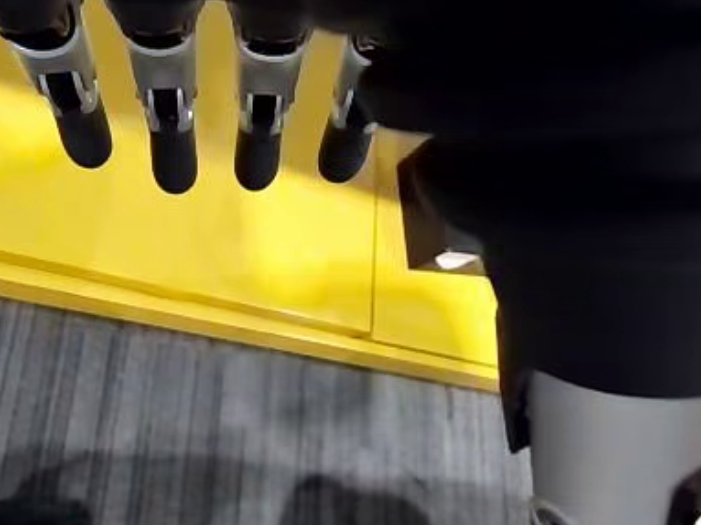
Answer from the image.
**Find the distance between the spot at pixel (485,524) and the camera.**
The camera sees the spot at pixel (485,524) at a depth of 67.4 centimeters.

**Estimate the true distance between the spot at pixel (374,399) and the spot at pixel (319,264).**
The 3D distance between the spot at pixel (374,399) and the spot at pixel (319,264) comes to 28.0 centimeters.

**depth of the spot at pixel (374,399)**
The distance from the camera to the spot at pixel (374,399) is 65.6 centimeters.

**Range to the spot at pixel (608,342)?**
The spot at pixel (608,342) lies at roughly 7.1 centimeters from the camera.

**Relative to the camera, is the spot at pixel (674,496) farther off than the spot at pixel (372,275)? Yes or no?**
No.

